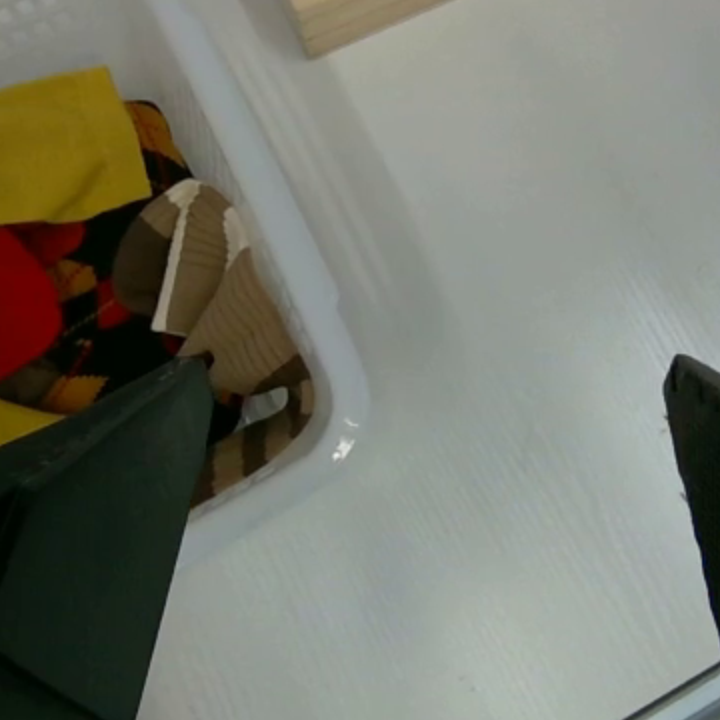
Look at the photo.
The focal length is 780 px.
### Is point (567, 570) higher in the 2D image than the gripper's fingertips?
no

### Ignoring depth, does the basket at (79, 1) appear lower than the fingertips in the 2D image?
no

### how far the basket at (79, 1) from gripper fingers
29.8 cm

